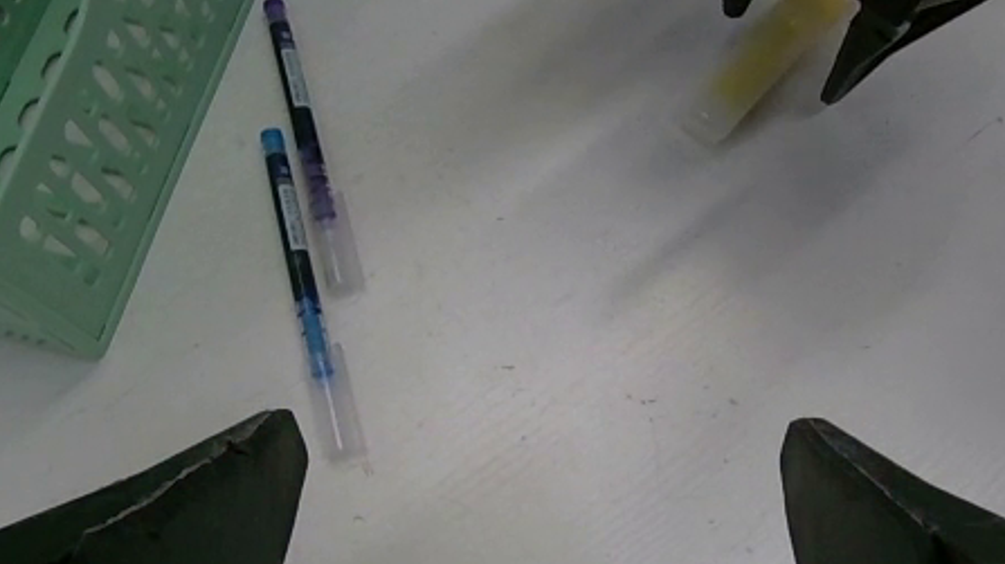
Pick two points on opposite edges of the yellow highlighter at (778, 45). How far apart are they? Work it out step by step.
Physical span ≈ 2.4 cm
Edge pixels: (757, 25), (796, 62)
Apparent span = sqrt((796 - 757)^2 + (62 - 25)^2) = 54 px
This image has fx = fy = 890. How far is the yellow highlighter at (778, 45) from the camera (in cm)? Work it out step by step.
Distance from the camera = focal length * physical span / apparent span = 890 * 2.4 / 54 = 39.6 cm
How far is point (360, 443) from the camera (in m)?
0.34
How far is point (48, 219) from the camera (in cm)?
28.8
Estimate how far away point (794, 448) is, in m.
0.14
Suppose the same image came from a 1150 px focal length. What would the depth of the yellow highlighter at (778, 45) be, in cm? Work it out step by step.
Distance from the camera = focal length * physical span / apparent span = 1150 * 2.4 / 54 = 51.1 cm
